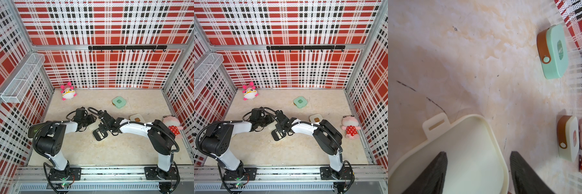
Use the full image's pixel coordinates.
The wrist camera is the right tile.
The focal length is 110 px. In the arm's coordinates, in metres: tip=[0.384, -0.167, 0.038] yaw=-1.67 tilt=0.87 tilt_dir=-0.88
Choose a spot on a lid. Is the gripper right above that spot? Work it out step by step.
Lid: at (468, 151)
Spot straight below the gripper: (463, 150)
Error right in the picture ≈ 0.006 m
Error up in the picture ≈ -0.002 m
Picture right, in the arm's axes = (cos(yaw), sin(yaw)) = (cos(-1.67), sin(-1.67)) = (-0.099, -0.995)
Picture up, in the arm's axes = (-sin(yaw), cos(yaw)) = (0.995, -0.099)
Move = error right * picture right + error up * picture up = 0.006 * (-0.099, -0.995) + (-0.002) * (0.995, -0.099) = (-0.003, -0.006) m
Target = tip + move = (0.384, -0.167) + (-0.003, -0.006) = (0.381, -0.173) m
Distance to move = sqrt((-0.003)^2 + (-0.006)^2) = 0.007 m
Lined up (within 0.02 m)? 0.007 < 0.02, so yes
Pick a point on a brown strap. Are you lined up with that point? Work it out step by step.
Brown strap: at (542, 43)
Spot straight below the gripper: (463, 150)
Error right in the picture ≈ 0.180 m
Error up in the picture ≈ 0.166 m
Picture right, in the arm's axes = (cos(yaw), sin(yaw)) = (cos(-1.67), sin(-1.67)) = (-0.099, -0.995)
Picture up, in the arm's axes = (-sin(yaw), cos(yaw)) = (0.995, -0.099)
Move = error right * picture right + error up * picture up = 0.180 * (-0.099, -0.995) + 0.166 * (0.995, -0.099) = (0.147, -0.196) m
Target = tip + move = (0.384, -0.167) + (0.147, -0.196) = (0.531, -0.363) m
Distance to move = sqrt(0.147^2 + (-0.196)^2) = 0.245 m
Lined up (within 0.02 m)? 0.245 >= 0.02, so no
